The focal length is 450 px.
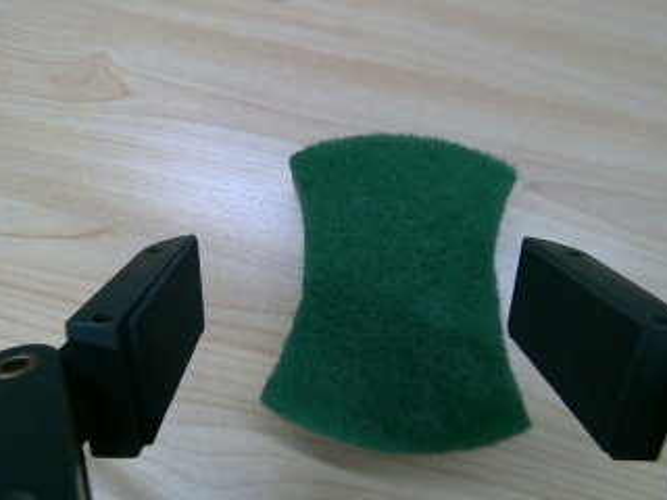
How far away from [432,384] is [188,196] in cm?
11.6

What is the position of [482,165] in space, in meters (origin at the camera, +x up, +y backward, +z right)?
(0.028, -0.151, 0.049)

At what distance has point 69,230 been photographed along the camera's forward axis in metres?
0.18

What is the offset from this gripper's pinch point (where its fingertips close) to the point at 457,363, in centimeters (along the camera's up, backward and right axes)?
(-2.6, -1.8, 3.0)

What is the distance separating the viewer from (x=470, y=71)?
0.19 m

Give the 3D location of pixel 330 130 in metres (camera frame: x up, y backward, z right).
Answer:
(0.049, -0.186, -0.001)

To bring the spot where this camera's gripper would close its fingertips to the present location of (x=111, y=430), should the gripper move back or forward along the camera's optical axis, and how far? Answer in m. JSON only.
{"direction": "back", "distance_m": 0.045}

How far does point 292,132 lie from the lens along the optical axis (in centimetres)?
18.7

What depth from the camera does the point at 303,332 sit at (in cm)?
13.6

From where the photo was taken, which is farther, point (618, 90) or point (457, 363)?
point (618, 90)

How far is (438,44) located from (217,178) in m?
0.11

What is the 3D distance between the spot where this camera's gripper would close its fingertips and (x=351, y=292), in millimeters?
26

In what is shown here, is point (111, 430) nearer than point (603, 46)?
Yes

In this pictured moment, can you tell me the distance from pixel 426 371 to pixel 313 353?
0.03 meters

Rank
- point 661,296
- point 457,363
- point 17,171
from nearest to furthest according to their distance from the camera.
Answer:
point 457,363 < point 661,296 < point 17,171

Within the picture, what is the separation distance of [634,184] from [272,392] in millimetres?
155

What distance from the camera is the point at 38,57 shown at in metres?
0.20

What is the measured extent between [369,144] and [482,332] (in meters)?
0.07

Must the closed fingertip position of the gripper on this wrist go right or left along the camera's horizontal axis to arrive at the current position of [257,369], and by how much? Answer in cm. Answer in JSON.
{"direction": "left", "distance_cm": 3.2}

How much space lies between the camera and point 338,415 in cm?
12.9

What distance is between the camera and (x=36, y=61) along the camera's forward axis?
0.20 m

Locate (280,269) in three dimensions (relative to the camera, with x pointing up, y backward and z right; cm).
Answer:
(-0.7, -17.0, -2.0)

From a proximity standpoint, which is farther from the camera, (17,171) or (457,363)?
(17,171)

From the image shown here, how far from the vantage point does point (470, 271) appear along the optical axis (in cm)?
13.9

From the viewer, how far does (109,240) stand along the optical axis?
6.90 inches

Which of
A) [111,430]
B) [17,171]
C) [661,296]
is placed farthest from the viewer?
[17,171]

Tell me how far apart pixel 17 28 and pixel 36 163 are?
0.08 meters
